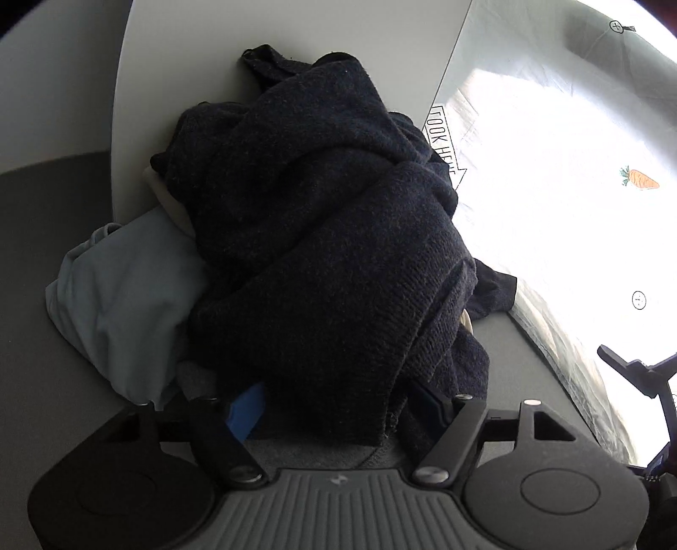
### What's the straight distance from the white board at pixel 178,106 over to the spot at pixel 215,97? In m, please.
0.031 metres.

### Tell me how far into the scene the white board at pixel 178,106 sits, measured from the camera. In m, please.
0.177 metres.

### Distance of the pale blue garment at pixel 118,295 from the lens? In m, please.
0.166 metres.

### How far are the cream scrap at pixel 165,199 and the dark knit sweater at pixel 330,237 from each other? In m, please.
0.122 metres.

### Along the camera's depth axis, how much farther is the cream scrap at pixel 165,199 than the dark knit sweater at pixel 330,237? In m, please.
0.034 metres.

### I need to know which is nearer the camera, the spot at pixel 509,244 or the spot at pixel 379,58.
The spot at pixel 379,58.

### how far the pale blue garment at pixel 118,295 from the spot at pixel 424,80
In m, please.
0.406 metres.

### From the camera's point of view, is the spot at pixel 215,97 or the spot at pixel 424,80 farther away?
The spot at pixel 424,80.

